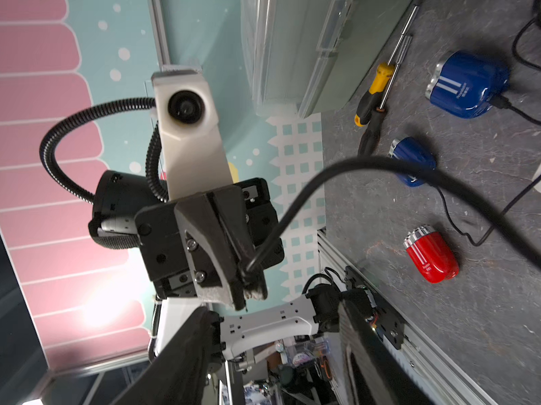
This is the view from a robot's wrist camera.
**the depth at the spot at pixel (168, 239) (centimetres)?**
Estimated at 16.4 centimetres.

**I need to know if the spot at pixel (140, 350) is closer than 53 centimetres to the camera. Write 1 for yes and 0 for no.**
0

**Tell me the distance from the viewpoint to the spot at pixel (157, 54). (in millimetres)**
Looks like 590 millimetres.

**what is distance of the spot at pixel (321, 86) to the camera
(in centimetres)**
41.0 centimetres.

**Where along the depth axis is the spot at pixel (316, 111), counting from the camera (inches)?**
The camera is 19.2 inches from the spot at pixel (316, 111).

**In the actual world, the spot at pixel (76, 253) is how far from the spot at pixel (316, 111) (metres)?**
I'd say 0.793 metres.

